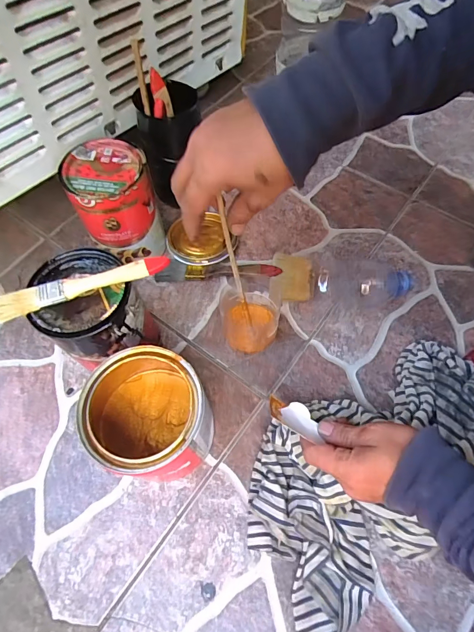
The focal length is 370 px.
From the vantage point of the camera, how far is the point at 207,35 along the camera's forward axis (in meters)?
0.562

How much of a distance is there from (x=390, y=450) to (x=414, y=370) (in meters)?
0.159

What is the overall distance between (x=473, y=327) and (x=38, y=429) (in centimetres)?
55.8

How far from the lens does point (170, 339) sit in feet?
1.582

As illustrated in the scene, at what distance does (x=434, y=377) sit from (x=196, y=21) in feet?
1.878

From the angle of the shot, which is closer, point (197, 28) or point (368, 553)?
point (368, 553)

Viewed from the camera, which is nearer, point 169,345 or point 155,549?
point 155,549

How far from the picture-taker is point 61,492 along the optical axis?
1.333 feet

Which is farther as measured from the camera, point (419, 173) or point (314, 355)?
point (419, 173)

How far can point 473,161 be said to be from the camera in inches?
24.85

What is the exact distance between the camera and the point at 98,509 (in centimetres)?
39.8

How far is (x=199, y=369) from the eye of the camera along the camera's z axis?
46.4cm

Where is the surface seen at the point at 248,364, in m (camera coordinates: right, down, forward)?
(0.014, 0.060, 0.463)

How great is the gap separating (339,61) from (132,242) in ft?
1.086

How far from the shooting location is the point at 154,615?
357 mm

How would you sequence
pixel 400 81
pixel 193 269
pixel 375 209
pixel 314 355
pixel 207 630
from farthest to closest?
pixel 375 209
pixel 193 269
pixel 314 355
pixel 207 630
pixel 400 81

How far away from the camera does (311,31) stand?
507 mm

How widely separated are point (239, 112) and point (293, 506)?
0.350m

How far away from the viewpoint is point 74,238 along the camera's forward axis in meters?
0.584

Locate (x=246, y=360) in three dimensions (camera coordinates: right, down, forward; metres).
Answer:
(0.012, 0.056, 0.466)

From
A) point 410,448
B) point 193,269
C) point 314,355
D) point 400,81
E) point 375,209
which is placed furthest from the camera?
point 375,209

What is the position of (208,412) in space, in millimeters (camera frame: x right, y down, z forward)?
(-33, 113, 436)

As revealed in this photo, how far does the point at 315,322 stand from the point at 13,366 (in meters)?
0.393
